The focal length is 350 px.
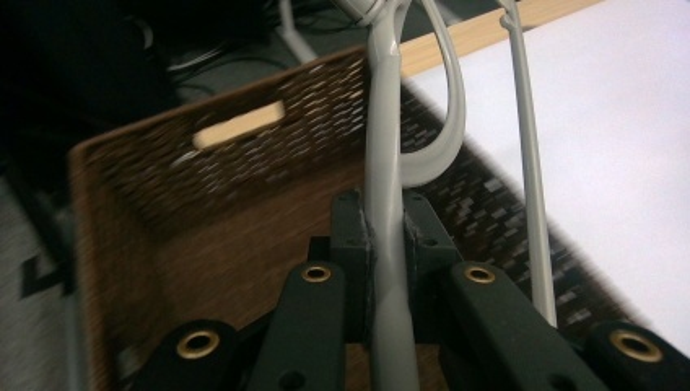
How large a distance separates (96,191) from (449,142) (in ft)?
0.85

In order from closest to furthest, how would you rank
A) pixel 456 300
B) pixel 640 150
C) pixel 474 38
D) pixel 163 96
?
1. pixel 456 300
2. pixel 640 150
3. pixel 474 38
4. pixel 163 96

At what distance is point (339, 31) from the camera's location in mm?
1767

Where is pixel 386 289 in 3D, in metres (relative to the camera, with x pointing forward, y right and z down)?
(0.081, 0.010, 0.022)

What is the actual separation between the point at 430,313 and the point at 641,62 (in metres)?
0.59

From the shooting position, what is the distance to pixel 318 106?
1.167 feet

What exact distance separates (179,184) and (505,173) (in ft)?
1.11

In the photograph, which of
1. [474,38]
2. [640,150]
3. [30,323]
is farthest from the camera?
[30,323]

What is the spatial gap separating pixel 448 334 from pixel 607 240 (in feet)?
1.15

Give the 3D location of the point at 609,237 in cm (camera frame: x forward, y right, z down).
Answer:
(33.6, 25.6, 4.1)

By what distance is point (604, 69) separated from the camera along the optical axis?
0.47m

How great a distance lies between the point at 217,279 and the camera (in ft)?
1.06

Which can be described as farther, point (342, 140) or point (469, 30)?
point (469, 30)

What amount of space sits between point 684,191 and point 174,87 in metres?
1.73

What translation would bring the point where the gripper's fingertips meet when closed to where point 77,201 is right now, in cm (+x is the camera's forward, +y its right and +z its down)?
(12.5, -19.1, -0.2)

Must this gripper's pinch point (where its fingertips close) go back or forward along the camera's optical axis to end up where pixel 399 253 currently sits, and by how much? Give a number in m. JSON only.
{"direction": "back", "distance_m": 0.027}

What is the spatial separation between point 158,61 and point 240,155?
1.52 m

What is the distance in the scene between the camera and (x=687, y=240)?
1.086 feet

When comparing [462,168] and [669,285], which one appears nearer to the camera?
[462,168]

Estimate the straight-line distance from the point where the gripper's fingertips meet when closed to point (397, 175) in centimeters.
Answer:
2.0

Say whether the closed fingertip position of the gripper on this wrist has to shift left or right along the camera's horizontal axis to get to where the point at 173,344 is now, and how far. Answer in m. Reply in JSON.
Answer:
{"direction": "left", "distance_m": 0.038}

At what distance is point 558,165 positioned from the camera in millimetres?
386

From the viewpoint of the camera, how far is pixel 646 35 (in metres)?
0.51

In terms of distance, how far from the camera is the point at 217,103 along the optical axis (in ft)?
0.99

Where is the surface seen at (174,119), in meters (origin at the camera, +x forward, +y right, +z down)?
(0.295, -0.141, -0.063)

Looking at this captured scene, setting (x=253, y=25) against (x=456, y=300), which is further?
(x=253, y=25)

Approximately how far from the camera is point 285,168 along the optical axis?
38.8 centimetres
